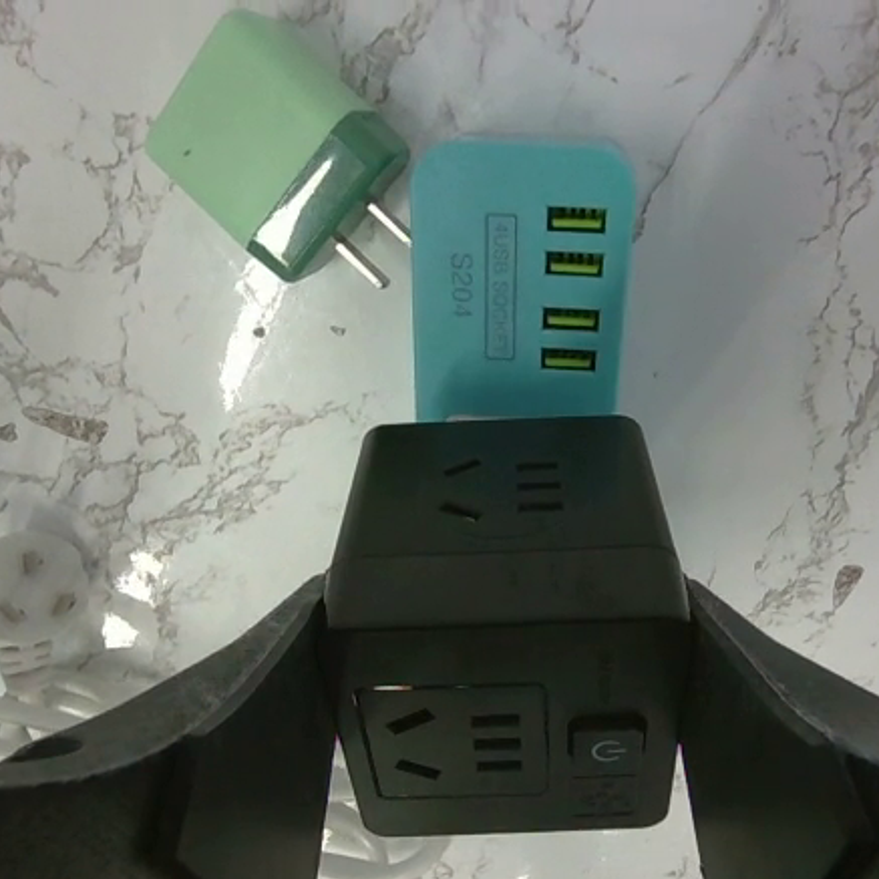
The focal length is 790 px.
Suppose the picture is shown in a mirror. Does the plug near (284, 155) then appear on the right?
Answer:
yes
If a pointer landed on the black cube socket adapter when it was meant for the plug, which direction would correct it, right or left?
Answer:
left
